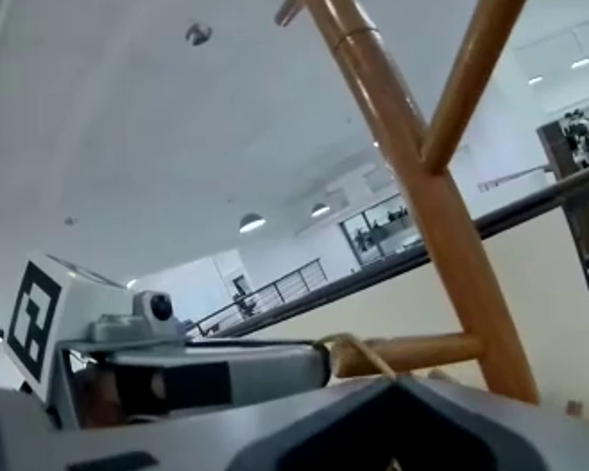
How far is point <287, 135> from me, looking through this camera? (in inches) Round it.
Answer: Roughly 188 inches from the viewpoint.
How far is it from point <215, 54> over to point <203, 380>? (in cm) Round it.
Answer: The distance is about 344 centimetres.
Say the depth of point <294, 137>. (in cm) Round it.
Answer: Roughly 488 centimetres.
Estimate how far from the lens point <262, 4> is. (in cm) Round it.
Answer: It's about 233 centimetres away.
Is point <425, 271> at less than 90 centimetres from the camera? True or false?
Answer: True
